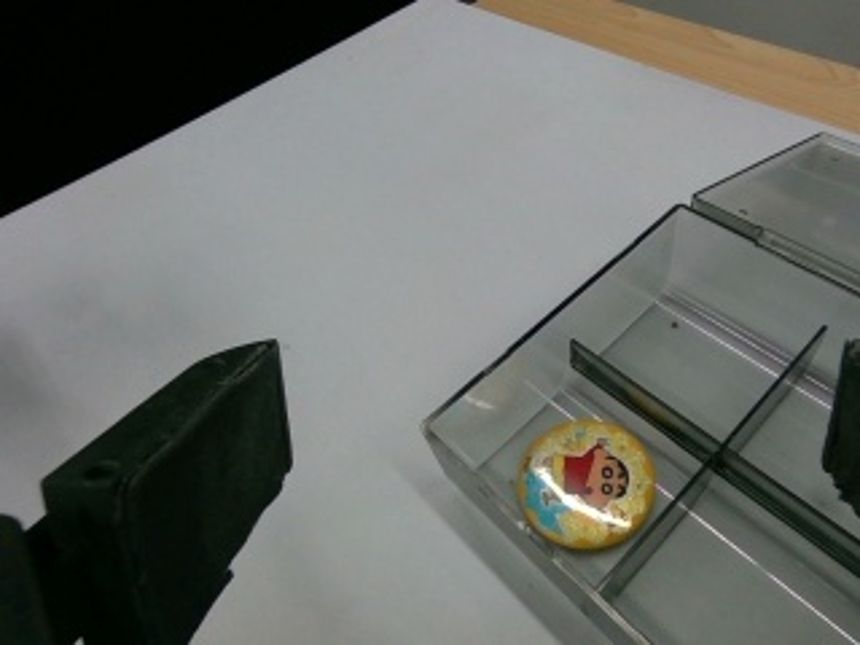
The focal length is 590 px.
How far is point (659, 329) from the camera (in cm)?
23.0
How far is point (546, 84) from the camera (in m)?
0.359
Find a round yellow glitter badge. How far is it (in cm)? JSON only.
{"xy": [587, 477], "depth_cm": 18.9}
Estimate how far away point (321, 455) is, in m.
0.214
